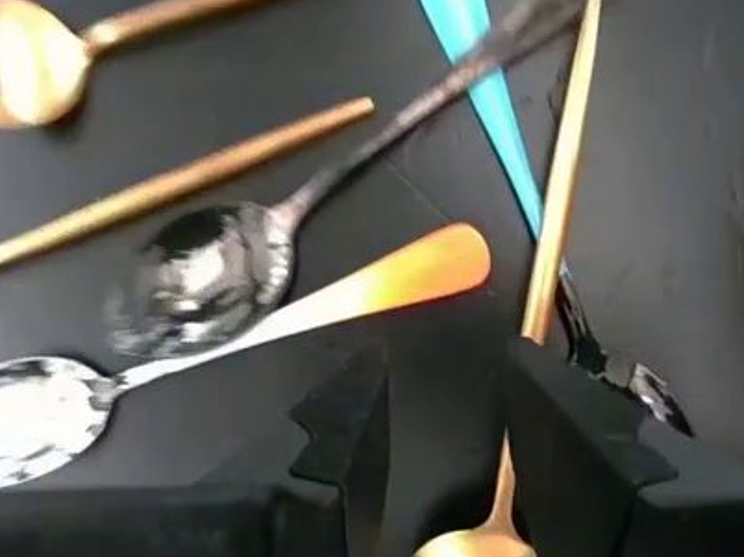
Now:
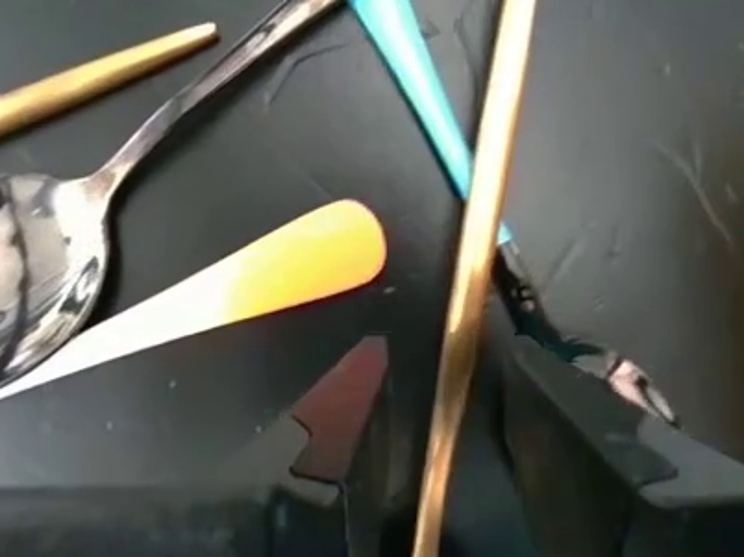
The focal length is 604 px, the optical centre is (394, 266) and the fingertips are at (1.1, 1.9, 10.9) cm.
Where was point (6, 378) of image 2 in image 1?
[226, 340]
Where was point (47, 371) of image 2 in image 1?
[249, 338]
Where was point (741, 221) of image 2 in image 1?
out of view
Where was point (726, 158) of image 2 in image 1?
out of view
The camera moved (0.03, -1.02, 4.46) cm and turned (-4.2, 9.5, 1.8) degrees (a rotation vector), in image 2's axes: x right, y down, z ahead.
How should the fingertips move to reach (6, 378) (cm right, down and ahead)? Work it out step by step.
In image 1: (226, 340)
Lens distortion: small
Without the rotation = (226, 340) rotated by (4.2, -9.5, -1.8) degrees = (115, 306)
Disparity in x = 115 - 6 = 109 px
Pixels from centre = 115 - 394 = -279 px
Depth = (focal length × move right - pixels from centre × move ahead) / disparity = (604 × 0.03 - (-279) × 4.46) / 109 = (18.12 - (-1244.34)) / 109 = 1262.46 / 109 = 11.6 cm
Right of the camera = (x - centre x) × depth / focal length = (6 - 394) × 11.6 / 604 = -7.5 cm
Down from the camera = (y - centre y) × depth / focal length = (378 - 266) × 11.6 / 604 = 2.2 cm
Offset = (right, down, depth) - fingertips = (-7.5, 2.2, 11.6) - (1.1, 1.9, 10.9) = (-8.6, 0.3, 0.7) cm
Would the fingertips close on that exact spot? no
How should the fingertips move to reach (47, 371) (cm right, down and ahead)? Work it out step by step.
In image 1: (249, 338)
Lens distortion: small
Without the rotation = (249, 338) rotated by (4.2, -9.5, -1.8) degrees = (141, 302)
Disparity in x = 141 - 47 = 94 px
Pixels from centre = 141 - 394 = -253 px
Depth = (focal length × move right - pixels from centre × move ahead) / disparity = (604 × 0.03 - (-253) × 4.46) / 94 = (18.12 - (-1128.38)) / 94 = 1146.5 / 94 = 12.2 cm
Right of the camera = (x - centre x) × depth / focal length = (47 - 394) × 12.2 / 604 = -7.0 cm
Down from the camera = (y - centre y) × depth / focal length = (371 - 266) × 12.2 / 604 = 2.1 cm
Offset = (right, down, depth) - fingertips = (-7.0, 2.1, 12.2) - (1.1, 1.9, 10.9) = (-8.1, 0.2, 1.3) cm
Would the fingertips close on that exact spot? no
